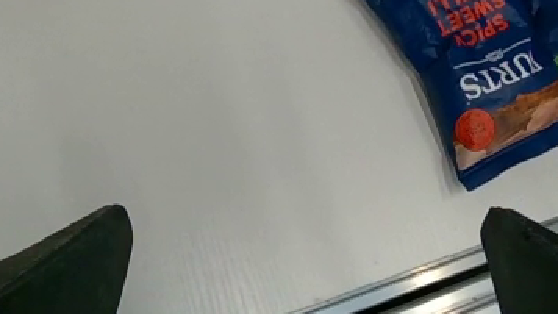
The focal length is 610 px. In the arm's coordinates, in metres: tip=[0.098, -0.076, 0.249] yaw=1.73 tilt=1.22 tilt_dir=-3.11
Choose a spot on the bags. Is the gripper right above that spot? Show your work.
Bags: pixel (480, 55)
Spot straight below the gripper: (177, 289)
Gap right in the picture ≈ 0.207 m
Gap up in the picture ≈ 0.176 m
Picture right, in the arm's axes = (cos(yaw), sin(yaw)) = (cos(1.73), sin(1.73)) = (-0.159, 0.987)
Picture up, in the arm's axes = (-sin(yaw), cos(yaw)) = (-0.987, -0.159)
Move = gap right * picture right + gap up * picture up = 0.207 * (-0.159, 0.987) + 0.176 * (-0.987, -0.159) = (-0.207, 0.176) m
New position = tip + move = (0.098, -0.076) + (-0.207, 0.176) = (-0.109, 0.100) m
Length of the move = sqrt((-0.207)^2 + 0.176^2) = 0.272 m
Lined up (within 0.02 m)? 0.272 >= 0.02, so no
